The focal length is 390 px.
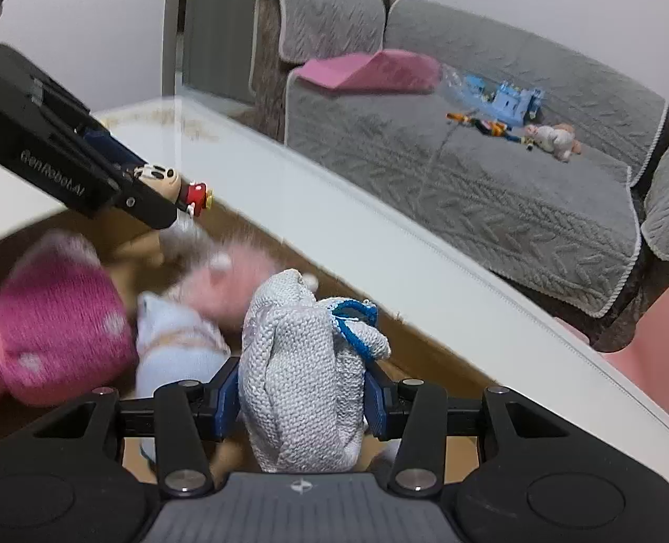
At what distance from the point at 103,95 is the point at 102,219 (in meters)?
1.387

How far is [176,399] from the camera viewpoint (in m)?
0.086

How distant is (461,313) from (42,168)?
0.288 meters

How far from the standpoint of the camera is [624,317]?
2.545 ft

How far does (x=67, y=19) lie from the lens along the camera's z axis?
92.6cm

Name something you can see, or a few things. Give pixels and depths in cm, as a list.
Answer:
- knit pouch (302,380): 11.0 cm

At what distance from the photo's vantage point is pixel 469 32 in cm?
125.1

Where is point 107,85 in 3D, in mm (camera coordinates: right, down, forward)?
(-872, -740, 1225)

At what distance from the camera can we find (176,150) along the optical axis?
426 mm

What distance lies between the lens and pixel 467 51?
1269mm

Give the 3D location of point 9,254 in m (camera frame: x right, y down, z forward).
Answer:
(-0.215, -0.012, 0.194)

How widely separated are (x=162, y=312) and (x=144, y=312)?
0.036 feet

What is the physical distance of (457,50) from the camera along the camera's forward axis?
1292 millimetres

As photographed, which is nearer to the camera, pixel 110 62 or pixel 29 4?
pixel 29 4

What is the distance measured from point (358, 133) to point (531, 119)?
0.624 meters

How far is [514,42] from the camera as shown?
1163 millimetres

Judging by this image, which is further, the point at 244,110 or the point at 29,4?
the point at 244,110

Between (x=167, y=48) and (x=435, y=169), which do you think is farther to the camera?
(x=167, y=48)
